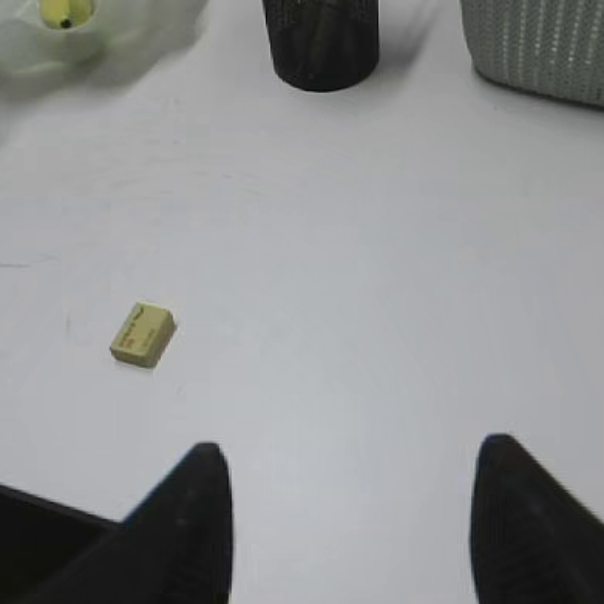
Q: Width of the yellow eraser at (147, 331) greater than 52 mm?
A: No.
